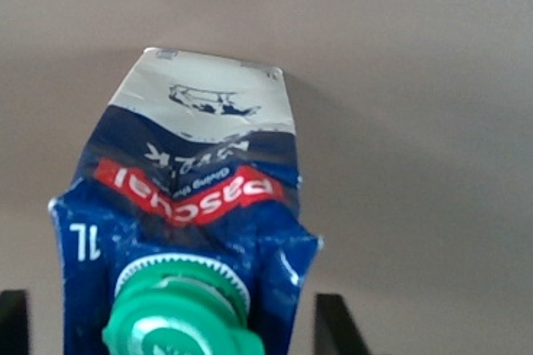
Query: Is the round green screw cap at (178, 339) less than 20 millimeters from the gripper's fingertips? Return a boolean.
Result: false
